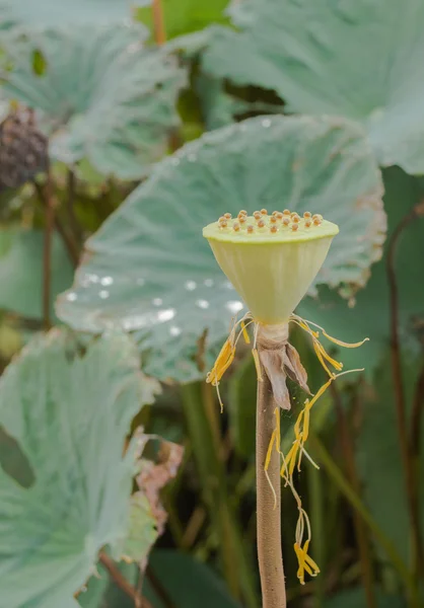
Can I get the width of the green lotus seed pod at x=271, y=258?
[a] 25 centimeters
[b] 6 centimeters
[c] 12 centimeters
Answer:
[b]
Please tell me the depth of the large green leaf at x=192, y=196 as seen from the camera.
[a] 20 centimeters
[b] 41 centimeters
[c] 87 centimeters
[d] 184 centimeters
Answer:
[c]
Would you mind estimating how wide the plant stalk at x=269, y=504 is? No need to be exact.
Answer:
1 centimeter
